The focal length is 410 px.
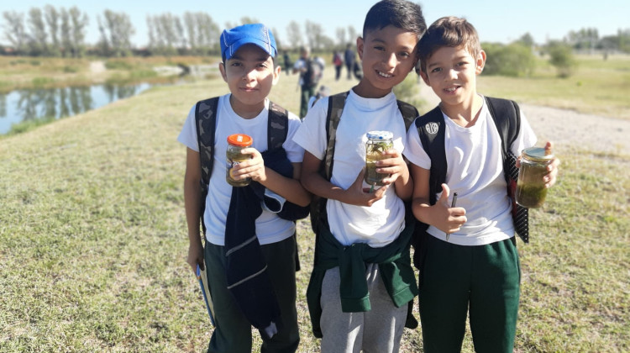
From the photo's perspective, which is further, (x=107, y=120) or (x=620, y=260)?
(x=107, y=120)

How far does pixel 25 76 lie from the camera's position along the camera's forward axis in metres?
32.6

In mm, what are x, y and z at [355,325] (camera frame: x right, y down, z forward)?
(185, 677, 1853)

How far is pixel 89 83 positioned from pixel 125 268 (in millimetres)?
32909

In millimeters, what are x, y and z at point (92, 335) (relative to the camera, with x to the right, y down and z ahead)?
(-1624, 1164, 2982)

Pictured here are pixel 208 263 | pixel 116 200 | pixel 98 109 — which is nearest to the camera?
pixel 208 263

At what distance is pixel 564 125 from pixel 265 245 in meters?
9.88

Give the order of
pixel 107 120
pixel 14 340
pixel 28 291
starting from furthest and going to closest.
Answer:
pixel 107 120 > pixel 28 291 > pixel 14 340

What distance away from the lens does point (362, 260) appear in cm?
179

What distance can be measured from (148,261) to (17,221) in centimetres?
180

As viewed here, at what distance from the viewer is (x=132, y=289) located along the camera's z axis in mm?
3568

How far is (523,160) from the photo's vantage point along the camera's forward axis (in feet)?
5.43

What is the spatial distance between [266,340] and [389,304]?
750 millimetres

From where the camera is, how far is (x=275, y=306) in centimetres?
209

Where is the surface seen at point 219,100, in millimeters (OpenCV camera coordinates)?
(-492, -392, 2104)

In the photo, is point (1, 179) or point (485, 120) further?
point (1, 179)

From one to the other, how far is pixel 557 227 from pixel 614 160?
341 cm

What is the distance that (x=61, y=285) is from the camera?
139 inches

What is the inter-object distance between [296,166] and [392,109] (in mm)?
544

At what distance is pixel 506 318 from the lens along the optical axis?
1.90 meters

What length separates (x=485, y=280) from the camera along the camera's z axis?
1896 mm

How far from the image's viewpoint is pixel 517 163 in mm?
1725

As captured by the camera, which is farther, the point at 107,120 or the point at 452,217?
the point at 107,120
